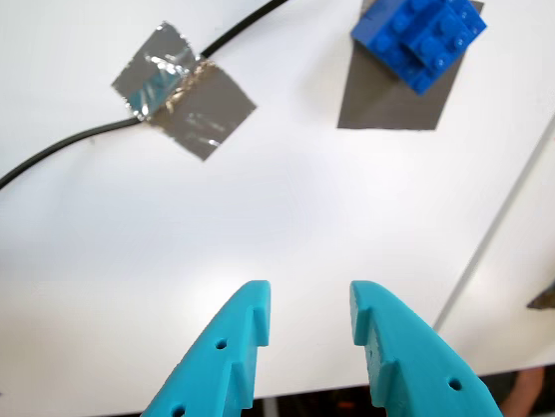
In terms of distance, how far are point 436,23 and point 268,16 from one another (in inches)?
2.11

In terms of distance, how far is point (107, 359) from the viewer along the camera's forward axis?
23.4cm

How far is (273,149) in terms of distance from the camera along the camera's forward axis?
16.0cm

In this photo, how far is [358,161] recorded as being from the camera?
0.558 ft

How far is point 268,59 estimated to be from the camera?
13.8 cm

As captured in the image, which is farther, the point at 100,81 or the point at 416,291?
the point at 416,291

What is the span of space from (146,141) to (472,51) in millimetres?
132

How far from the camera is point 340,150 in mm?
165

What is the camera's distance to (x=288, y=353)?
276 mm

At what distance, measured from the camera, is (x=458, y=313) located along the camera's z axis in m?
0.263

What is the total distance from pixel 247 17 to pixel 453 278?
19.5 cm

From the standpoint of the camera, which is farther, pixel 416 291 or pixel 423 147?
pixel 416 291

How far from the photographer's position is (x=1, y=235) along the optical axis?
6.49 inches

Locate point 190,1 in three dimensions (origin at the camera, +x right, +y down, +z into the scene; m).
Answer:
(-0.028, -0.067, 0.126)

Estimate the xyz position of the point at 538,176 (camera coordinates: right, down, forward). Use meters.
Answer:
(0.127, -0.015, 0.187)

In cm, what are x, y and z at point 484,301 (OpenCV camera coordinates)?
(14.2, 6.4, 25.7)

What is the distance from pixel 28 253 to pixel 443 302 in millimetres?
244

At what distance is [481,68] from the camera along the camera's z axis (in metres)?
0.153

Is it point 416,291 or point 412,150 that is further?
point 416,291

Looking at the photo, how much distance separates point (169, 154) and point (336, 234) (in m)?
0.094

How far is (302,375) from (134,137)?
23.3 cm
